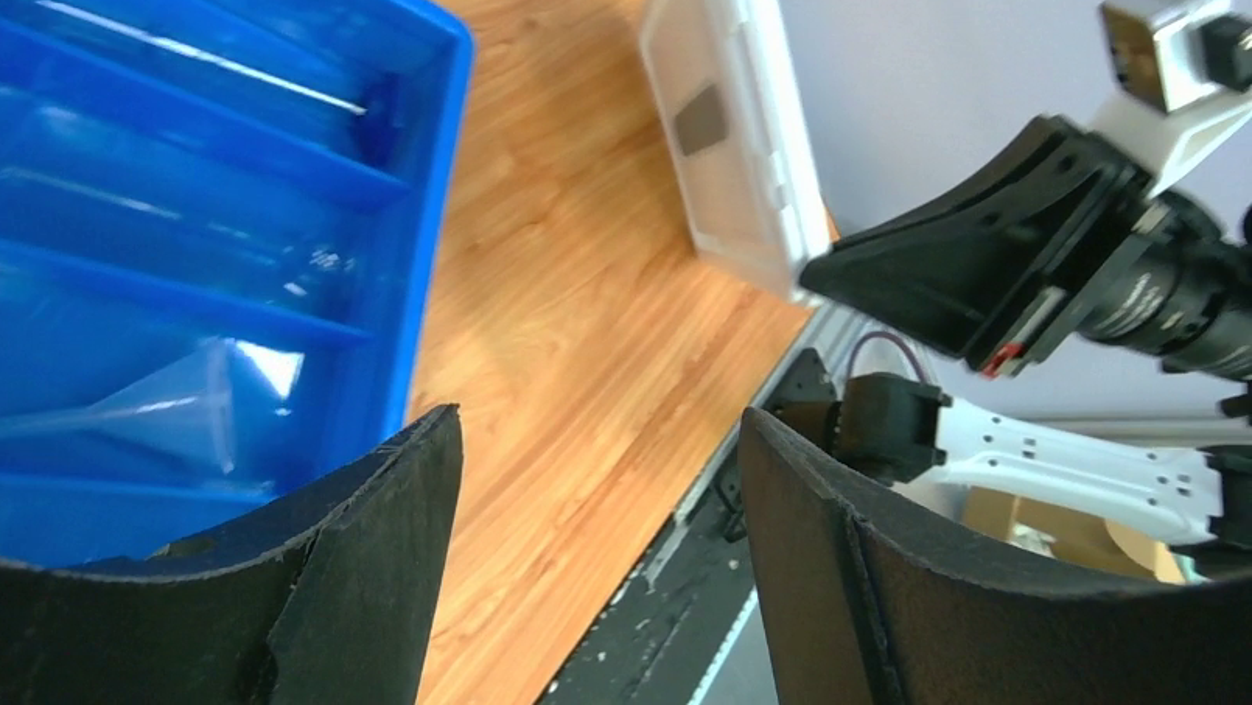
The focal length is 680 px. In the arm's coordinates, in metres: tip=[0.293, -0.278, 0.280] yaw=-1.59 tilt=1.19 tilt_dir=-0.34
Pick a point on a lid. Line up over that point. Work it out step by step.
Lid: pixel (714, 42)
Spot straight below the gripper: (284, 442)
Offset right in the picture ≈ 0.133 m
Offset up in the picture ≈ 0.194 m
Picture right, in the arm's axes = (cos(yaw), sin(yaw)) = (cos(-1.59), sin(-1.59)) = (-0.019, -1.000)
Picture up, in the arm's axes = (-sin(yaw), cos(yaw)) = (1.000, -0.019)
Move = offset right × picture right + offset up × picture up = 0.133 × (-0.019, -1.000) + 0.194 × (1.000, -0.019) = (0.191, -0.137) m
Target = tip + move = (0.293, -0.278) + (0.191, -0.137) = (0.484, -0.415) m
Length of the move = √(0.191² + (-0.137)²) = 0.235 m
Lined up already (within 0.02 m)? 0.235 ≥ 0.02, so no
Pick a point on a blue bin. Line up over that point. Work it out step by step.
Blue bin: pixel (201, 106)
Spot straight below the gripper: (284, 442)
Offset right in the picture ≈ -0.063 m
Offset up in the picture ≈ 0.144 m
Picture right, in the arm's axes = (cos(yaw), sin(yaw)) = (cos(-1.59), sin(-1.59)) = (-0.019, -1.000)
Picture up, in the arm's axes = (-sin(yaw), cos(yaw)) = (1.000, -0.019)
Move = offset right × picture right + offset up × picture up = -0.063 × (-0.019, -1.000) + 0.144 × (1.000, -0.019) = (0.145, 0.060) m
Target = tip + move = (0.293, -0.278) + (0.145, 0.060) = (0.438, -0.218) m
Length of the move = √(0.145² + 0.060²) = 0.157 m
Lined up already (within 0.02 m)? 0.157 ≥ 0.02, so no
